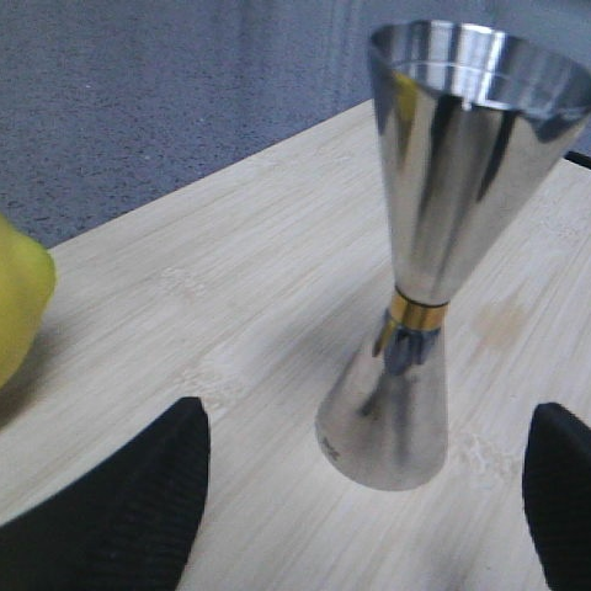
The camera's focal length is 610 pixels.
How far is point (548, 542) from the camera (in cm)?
10.4
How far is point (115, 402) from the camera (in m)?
0.177
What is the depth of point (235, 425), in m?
0.179
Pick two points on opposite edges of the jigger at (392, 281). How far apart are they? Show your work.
True size ~ 12.1 cm
Opposite edges: (321, 447), (501, 32)
Size in pixels = sqrt((501 - 321)**2 + (447 - 32)**2) = 452 px
